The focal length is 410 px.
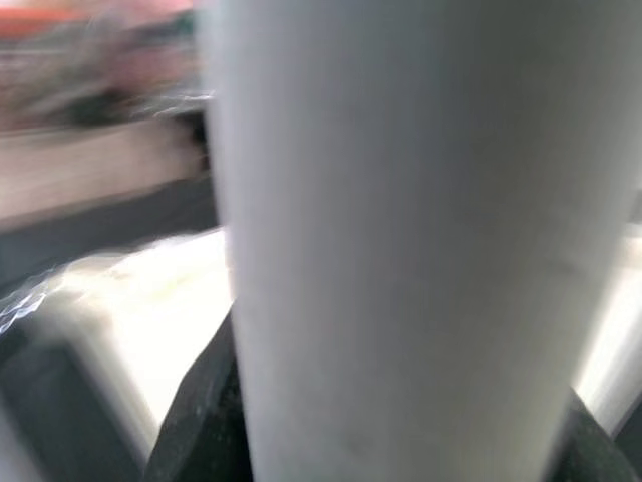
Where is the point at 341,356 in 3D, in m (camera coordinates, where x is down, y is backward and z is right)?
(0.019, -0.065, 0.003)

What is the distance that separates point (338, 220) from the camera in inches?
2.31

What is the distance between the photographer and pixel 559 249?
0.06 meters

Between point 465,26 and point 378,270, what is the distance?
0.03 meters

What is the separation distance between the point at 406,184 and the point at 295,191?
16mm

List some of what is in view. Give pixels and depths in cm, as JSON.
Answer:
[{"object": "pale tube", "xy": [411, 241], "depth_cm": 5.7}]

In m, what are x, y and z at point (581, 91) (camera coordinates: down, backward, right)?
(-0.019, -0.054, 0.034)

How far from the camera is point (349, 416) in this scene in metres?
0.07

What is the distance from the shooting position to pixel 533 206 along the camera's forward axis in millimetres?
56

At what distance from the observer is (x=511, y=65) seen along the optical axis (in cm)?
5.1

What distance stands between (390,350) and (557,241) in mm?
29

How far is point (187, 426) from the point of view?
6.0cm

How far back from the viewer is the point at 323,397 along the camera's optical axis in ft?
0.22

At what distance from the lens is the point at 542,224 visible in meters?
0.06

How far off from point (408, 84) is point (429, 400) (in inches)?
1.91
